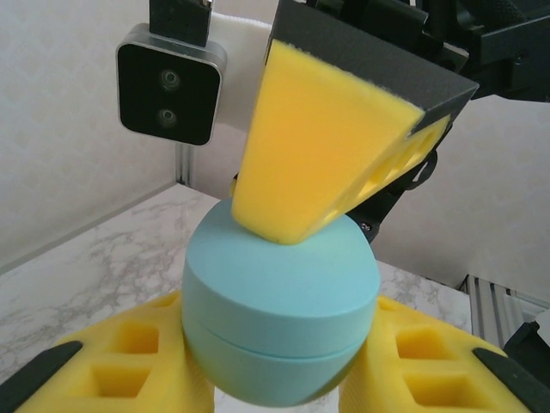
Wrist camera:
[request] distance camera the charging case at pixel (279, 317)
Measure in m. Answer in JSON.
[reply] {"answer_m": 0.053}
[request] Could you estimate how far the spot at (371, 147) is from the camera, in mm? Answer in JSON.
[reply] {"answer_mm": 58}
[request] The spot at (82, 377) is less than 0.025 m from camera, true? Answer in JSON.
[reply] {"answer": false}
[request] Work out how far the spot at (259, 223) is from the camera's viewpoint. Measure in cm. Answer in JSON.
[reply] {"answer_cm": 6.8}
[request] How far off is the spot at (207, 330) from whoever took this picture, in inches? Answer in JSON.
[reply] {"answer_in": 2.3}
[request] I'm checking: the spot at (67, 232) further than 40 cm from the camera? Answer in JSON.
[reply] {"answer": true}
